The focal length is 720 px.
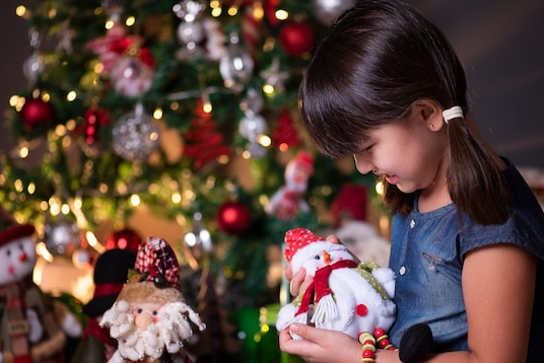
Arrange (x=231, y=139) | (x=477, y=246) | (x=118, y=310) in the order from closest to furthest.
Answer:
(x=477, y=246) < (x=118, y=310) < (x=231, y=139)

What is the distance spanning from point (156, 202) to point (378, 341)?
1.83m

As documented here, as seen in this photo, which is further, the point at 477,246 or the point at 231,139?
the point at 231,139

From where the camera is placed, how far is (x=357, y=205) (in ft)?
8.05

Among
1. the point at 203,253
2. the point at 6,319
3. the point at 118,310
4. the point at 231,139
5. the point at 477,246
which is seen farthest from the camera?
the point at 231,139

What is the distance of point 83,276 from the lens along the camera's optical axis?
2741 mm

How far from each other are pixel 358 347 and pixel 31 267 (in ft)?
3.75

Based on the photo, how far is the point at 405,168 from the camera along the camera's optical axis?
98cm

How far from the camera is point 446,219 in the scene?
3.31ft

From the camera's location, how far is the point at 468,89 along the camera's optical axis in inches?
41.8

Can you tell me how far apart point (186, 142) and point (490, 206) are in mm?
1797

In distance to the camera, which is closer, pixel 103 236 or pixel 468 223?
pixel 468 223

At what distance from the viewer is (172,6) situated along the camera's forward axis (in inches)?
95.4

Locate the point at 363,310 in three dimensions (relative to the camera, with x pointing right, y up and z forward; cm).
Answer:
(14, -19, 106)

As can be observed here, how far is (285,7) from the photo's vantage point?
2.41 m

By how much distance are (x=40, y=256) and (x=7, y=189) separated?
323 mm

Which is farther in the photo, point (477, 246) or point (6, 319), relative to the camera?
point (6, 319)

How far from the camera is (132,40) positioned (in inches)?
94.6

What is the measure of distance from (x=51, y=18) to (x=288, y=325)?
180 cm

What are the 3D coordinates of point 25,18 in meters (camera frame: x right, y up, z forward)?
(-1.03, 0.68, 3.04)

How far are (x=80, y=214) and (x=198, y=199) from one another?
0.50m

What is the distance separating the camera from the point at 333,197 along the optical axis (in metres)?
2.57

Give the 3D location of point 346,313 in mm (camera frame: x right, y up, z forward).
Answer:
(109, -194, 1054)
